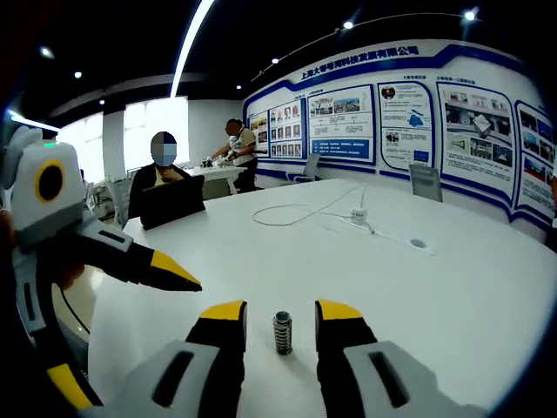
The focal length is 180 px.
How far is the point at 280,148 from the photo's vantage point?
11.291 ft

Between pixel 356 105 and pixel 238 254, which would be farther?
pixel 356 105

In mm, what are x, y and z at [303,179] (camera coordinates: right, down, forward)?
(355, -590, 2986)

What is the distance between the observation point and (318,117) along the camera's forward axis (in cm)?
250.4

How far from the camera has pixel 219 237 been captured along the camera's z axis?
1.290 feet

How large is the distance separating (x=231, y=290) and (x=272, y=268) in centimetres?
7.7

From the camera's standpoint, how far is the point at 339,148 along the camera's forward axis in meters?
2.38

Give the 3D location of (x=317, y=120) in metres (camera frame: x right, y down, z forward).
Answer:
(0.549, -1.474, 2.541)

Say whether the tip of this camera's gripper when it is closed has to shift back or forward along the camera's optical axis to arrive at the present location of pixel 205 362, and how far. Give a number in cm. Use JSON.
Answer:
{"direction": "back", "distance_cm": 7.6}

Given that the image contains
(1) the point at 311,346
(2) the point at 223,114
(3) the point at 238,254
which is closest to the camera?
(1) the point at 311,346

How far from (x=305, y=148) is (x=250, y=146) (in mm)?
962

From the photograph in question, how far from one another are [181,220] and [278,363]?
1.618 ft

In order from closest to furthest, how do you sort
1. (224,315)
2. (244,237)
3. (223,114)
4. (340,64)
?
(224,315), (244,237), (340,64), (223,114)

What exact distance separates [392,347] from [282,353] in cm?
12.9

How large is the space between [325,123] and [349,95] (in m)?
0.59

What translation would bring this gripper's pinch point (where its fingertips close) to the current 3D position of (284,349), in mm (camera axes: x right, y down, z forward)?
(-2, 64, 13)

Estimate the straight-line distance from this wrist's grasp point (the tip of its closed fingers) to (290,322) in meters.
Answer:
0.02

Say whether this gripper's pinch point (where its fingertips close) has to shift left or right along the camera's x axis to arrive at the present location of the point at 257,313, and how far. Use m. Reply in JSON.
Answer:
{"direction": "left", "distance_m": 0.033}

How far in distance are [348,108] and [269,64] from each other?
86.90 inches

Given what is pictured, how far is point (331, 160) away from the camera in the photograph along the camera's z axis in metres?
2.57

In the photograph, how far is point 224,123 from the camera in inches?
164.21

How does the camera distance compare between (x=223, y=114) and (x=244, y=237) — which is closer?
(x=244, y=237)

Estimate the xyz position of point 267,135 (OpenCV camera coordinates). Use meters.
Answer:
(-0.308, -1.726, 3.682)

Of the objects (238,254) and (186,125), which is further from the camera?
(186,125)

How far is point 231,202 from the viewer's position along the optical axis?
0.68 meters

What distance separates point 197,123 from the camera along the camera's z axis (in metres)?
3.79

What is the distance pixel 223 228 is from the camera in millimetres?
440
